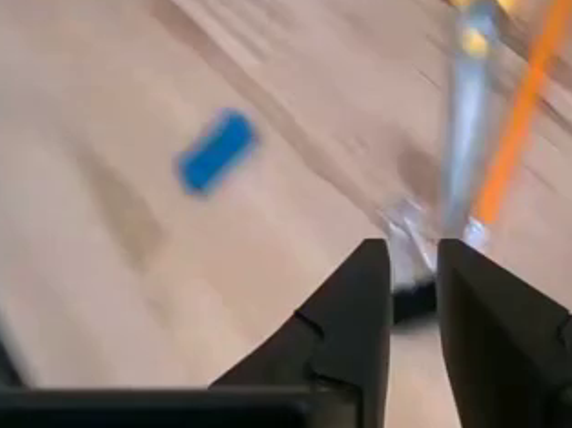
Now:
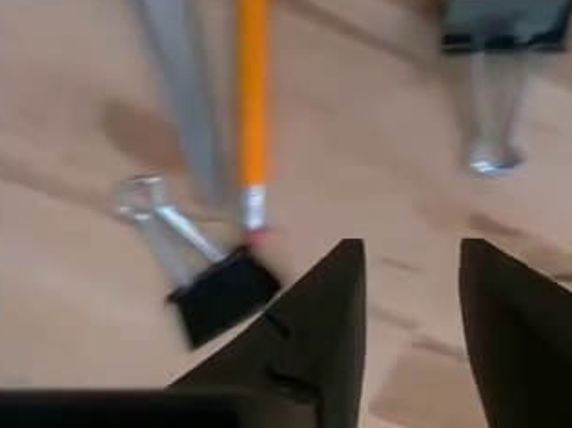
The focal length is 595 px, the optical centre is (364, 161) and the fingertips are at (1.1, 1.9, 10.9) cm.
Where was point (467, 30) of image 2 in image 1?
out of view
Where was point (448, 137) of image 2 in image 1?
out of view
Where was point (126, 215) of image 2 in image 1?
[386, 225]
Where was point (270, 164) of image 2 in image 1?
[497, 216]
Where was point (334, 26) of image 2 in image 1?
out of view
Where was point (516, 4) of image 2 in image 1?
out of view
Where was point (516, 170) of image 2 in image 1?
out of view
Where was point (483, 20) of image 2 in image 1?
out of view
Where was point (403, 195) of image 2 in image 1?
out of view
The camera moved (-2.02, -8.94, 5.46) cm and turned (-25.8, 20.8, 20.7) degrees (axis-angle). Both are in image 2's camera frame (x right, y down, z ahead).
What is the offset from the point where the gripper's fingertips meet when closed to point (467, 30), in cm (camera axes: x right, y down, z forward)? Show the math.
In image 1: out of view, so can't triangulate
Estimated depth ≈ 14.7 cm
Right of the camera = (x - centre x) · depth / focal length = (467 - 364) · 14.7 / 595 = 2.5 cm
Down from the camera = (y - centre y) · depth / focal length = (30 - 161) · 14.7 / 595 = -3.2 cm
Offset = (right, down, depth) - fingertips = (2.5, -3.2, 14.7) - (1.1, 1.9, 10.9) = (1.4, -5.1, 3.8) cm
Would closing now pinch that exact spot? no
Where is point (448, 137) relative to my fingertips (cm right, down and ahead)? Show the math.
In image 1: out of view, so can't triangulate
Estimated depth ≈ 16.6 cm
Right of the camera = (x - centre x) · depth / focal length = (448 - 364) · 16.6 / 595 = 2.3 cm
Down from the camera = (y - centre y) · depth / focal length = (137 - 161) · 16.6 / 595 = -0.7 cm
Offset = (right, down, depth) - fingertips = (2.3, -0.7, 16.6) - (1.1, 1.9, 10.9) = (1.2, -2.6, 5.7) cm
Would closing now pinch that exact spot? no
